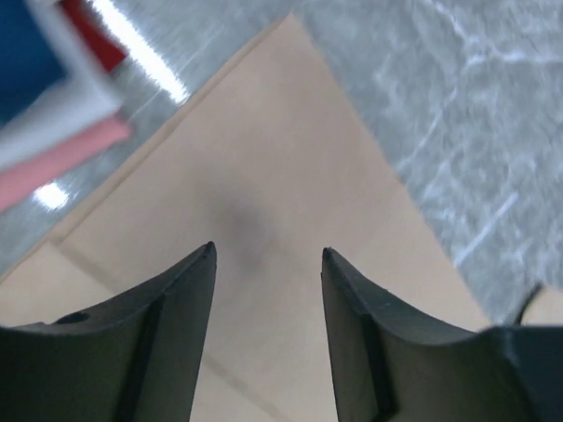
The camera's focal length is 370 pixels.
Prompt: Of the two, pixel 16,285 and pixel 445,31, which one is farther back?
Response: Pixel 445,31.

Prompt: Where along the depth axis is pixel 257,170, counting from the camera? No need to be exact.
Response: 25 cm.

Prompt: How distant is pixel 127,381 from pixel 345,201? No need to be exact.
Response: 24 cm.

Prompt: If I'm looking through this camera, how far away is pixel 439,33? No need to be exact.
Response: 28 cm.

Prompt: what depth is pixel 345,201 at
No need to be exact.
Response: 29 cm.

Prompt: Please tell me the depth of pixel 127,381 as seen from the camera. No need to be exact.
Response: 7 cm.

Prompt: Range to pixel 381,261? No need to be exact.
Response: 31 cm.

